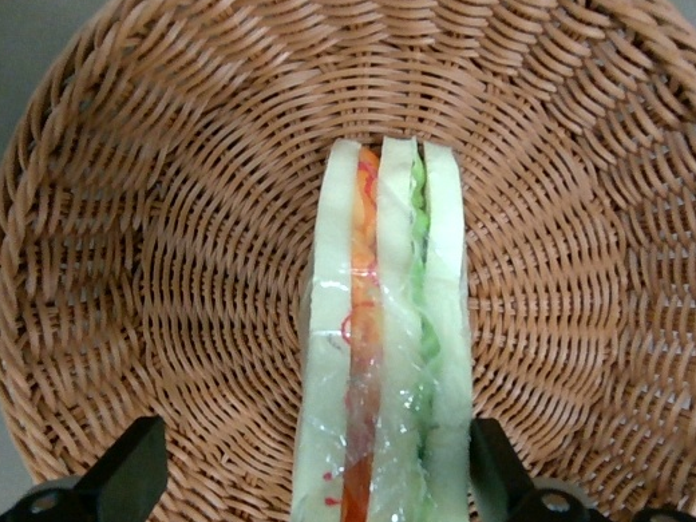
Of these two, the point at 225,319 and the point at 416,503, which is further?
the point at 225,319

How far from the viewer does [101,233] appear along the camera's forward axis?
21.2cm

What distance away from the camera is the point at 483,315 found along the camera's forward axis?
8.88 inches

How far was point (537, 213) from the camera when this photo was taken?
217 mm

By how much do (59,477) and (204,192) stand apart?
12.4 cm

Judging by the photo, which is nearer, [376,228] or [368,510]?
[368,510]

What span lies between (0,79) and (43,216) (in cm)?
8.3

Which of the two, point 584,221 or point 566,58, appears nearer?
point 566,58

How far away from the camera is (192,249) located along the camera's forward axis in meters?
0.22

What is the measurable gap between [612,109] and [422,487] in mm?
153

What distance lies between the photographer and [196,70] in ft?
0.65

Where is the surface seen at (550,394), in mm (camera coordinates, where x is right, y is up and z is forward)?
(90, -59, 229)

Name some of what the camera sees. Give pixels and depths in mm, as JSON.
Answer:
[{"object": "sandwich", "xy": [384, 374], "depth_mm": 165}]

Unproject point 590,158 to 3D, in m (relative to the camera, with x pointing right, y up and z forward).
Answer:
(0.099, 0.042, 0.209)

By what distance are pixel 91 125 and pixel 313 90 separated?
0.277ft

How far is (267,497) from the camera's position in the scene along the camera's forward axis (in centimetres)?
24.0

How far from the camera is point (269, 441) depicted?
0.24 metres

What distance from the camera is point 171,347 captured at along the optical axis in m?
0.23
